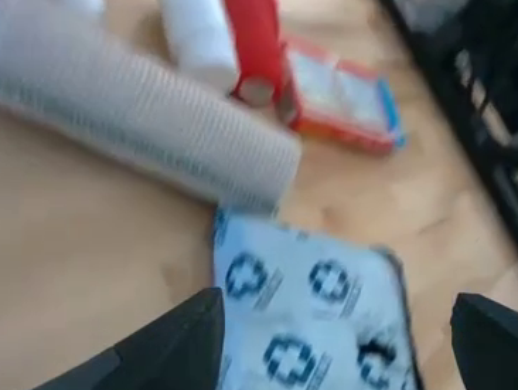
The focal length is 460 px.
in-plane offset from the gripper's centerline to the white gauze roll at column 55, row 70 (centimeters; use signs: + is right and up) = [-11, +5]
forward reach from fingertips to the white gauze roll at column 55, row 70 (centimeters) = 11
